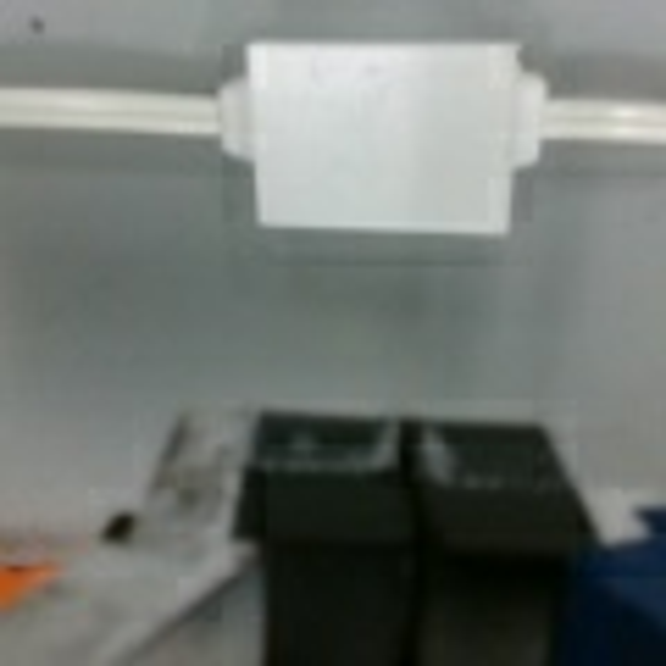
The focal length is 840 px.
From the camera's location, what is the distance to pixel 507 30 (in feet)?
0.520

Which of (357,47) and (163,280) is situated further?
(163,280)

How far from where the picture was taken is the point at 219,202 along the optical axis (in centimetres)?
17.1

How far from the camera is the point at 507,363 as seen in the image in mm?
188

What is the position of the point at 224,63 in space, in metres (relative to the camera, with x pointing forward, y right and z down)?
(0.158, -0.025, -0.055)

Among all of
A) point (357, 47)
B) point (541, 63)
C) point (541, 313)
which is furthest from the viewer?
point (541, 313)

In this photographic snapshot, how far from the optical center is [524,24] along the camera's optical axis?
0.519 feet

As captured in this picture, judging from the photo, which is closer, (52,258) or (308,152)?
(308,152)

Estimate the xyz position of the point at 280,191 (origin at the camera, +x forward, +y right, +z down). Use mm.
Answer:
(144, -14, -29)

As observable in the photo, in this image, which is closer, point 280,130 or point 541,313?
point 280,130

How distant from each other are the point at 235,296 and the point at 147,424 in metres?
0.038

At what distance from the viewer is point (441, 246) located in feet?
0.578

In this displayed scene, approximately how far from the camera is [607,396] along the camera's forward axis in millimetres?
193

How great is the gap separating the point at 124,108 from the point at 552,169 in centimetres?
8.3

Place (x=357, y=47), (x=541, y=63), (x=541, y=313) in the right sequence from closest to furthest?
(x=357, y=47), (x=541, y=63), (x=541, y=313)

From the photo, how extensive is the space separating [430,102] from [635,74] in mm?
48

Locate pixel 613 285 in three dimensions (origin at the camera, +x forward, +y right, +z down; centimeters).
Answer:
(18.1, 5.4, -1.6)

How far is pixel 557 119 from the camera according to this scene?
6.15 inches

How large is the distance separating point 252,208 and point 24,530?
0.098 m

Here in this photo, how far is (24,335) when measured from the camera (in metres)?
0.182

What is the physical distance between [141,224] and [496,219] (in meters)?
0.073

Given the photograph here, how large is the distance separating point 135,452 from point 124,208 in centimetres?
5.8

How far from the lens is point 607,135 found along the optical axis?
0.159 m
